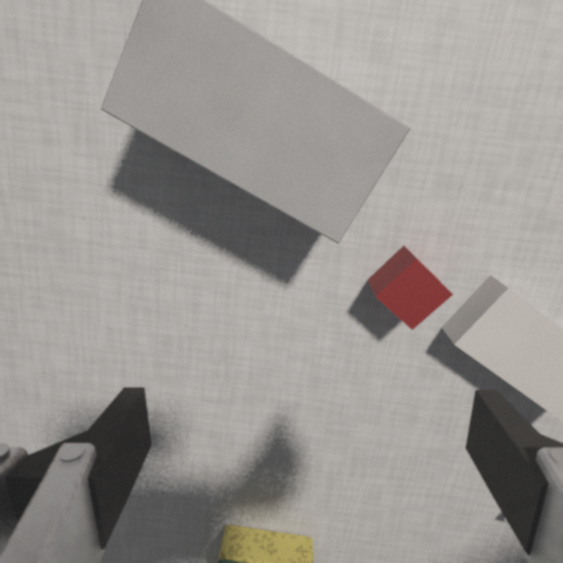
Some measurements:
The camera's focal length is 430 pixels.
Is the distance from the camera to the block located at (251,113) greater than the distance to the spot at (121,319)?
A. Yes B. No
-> B
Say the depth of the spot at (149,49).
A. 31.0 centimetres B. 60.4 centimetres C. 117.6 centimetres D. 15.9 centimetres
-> D
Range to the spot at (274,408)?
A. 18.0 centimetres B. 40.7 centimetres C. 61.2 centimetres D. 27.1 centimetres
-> D
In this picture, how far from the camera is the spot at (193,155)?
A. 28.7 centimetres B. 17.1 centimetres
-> B
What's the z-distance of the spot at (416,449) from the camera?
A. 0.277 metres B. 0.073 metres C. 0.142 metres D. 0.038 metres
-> A
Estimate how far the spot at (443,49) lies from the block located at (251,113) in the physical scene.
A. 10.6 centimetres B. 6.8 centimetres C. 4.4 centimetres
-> A
